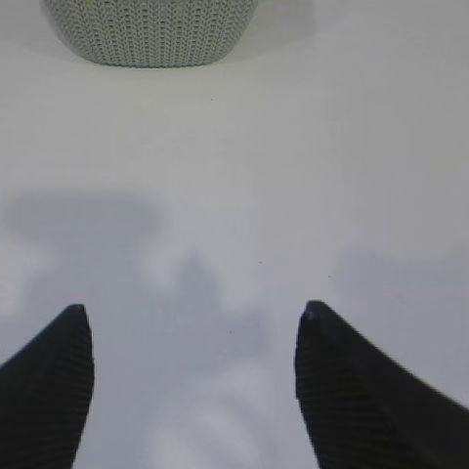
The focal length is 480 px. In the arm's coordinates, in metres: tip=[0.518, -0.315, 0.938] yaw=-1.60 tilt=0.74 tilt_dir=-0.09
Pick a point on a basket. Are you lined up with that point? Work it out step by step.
Basket: at (129, 33)
Where the gripper would land if lowered vertically: (174, 347)
Gap right in the image ~ -0.029 m
Gap up in the image ~ 0.190 m
Image right, in the arm's axes = (cos(yaw), sin(yaw)) = (cos(-1.60), sin(-1.60)) = (-0.029, -1.000)
Image up, in the arm's axes = (-sin(yaw), cos(yaw)) = (1.000, -0.029)
Move = gap right * image right + gap up * image up = -0.029 * (-0.029, -1.000) + 0.190 * (1.000, -0.029) = (0.191, 0.023) m
New position = tip + move = (0.518, -0.315) + (0.191, 0.023) = (0.709, -0.292) m
Length of the move = sqrt(0.191**2 + 0.023**2) = 0.192 m
Lined up (within 0.02 m)? 0.192 >= 0.02, so no
